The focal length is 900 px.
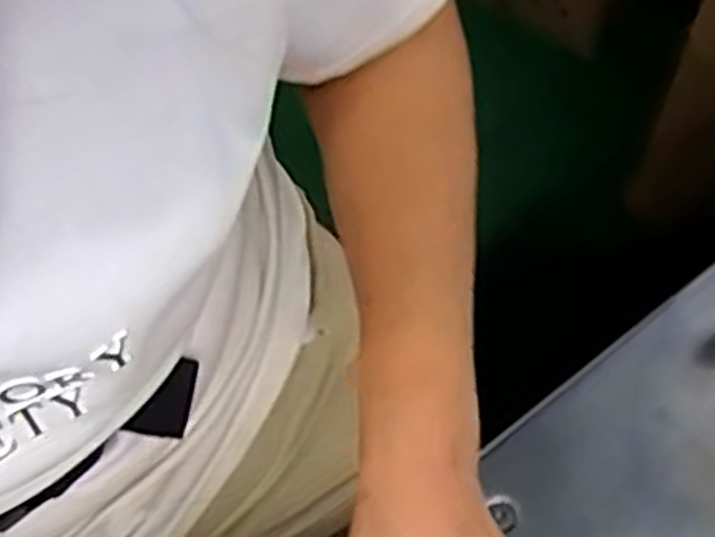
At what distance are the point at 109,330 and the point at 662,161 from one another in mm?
1156

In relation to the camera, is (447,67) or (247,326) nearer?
(447,67)

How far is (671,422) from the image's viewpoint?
1.509ft

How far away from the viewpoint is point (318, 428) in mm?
473

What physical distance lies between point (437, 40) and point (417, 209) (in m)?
0.075

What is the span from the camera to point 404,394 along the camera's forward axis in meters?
0.309

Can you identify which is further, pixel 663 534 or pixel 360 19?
pixel 663 534

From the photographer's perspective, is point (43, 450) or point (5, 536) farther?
point (5, 536)

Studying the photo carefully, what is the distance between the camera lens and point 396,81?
0.353 metres

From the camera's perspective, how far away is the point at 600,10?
4.814 feet

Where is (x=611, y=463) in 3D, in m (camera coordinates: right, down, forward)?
(0.128, 0.098, 0.449)

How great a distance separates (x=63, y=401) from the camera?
26.5 centimetres

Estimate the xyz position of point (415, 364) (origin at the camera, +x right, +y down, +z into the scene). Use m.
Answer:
(0.020, 0.033, 0.312)

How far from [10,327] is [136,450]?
0.142m

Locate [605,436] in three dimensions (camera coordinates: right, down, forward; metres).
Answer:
(0.126, 0.085, 0.455)

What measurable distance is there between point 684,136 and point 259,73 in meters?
1.080

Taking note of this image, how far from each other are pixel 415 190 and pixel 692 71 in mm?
940

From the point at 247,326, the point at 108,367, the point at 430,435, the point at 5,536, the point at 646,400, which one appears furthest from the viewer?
the point at 646,400

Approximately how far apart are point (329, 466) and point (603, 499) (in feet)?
0.469

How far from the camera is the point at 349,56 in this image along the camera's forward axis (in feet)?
1.094

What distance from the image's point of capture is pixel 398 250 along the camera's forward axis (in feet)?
1.080

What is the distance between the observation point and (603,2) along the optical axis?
1.454 metres

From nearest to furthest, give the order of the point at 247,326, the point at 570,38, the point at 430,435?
1. the point at 430,435
2. the point at 247,326
3. the point at 570,38
